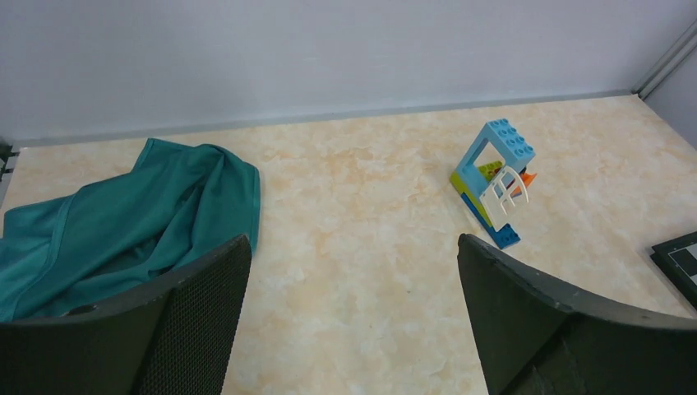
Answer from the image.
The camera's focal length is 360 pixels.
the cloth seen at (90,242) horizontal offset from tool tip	Left 11.5in.
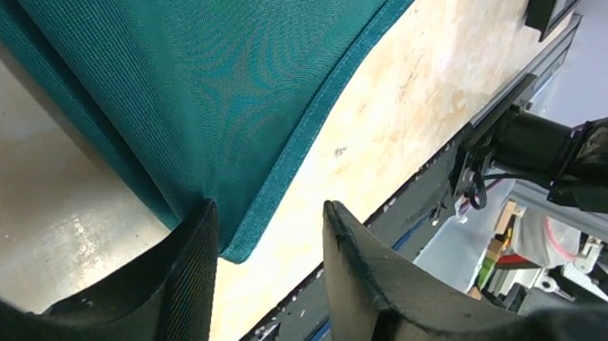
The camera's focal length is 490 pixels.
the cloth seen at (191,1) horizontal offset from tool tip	Left 0.8in.
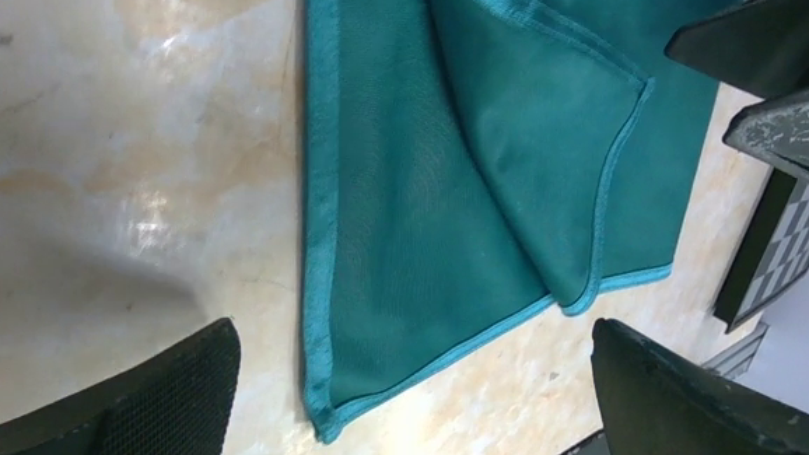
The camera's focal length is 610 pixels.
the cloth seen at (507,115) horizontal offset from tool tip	Right 1.2in.
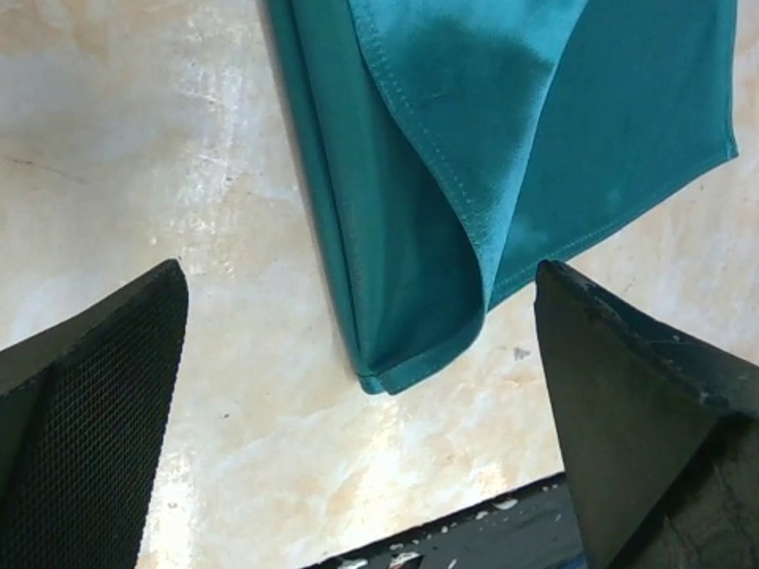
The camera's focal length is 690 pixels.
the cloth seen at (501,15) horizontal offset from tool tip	Right 1.9in.
